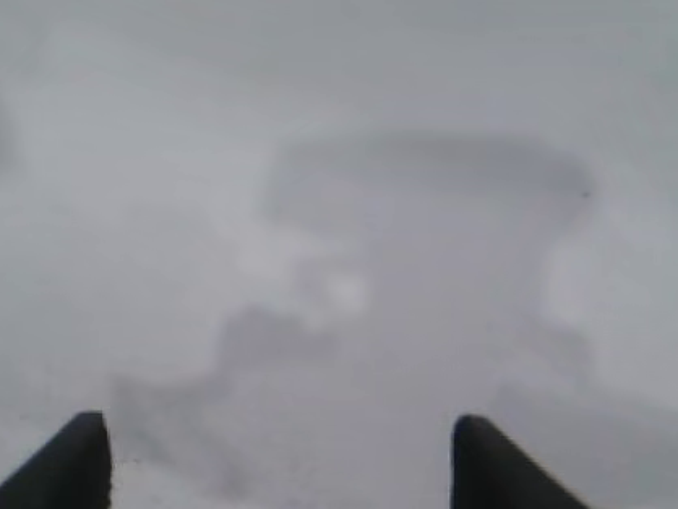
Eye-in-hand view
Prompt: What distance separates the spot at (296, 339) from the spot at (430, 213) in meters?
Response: It comes to 0.053 meters.

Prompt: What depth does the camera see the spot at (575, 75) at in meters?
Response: I'd estimate 0.240 meters.

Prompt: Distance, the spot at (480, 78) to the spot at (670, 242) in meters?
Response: It's about 0.069 meters.

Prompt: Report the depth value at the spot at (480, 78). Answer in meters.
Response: Estimated at 0.243 meters.

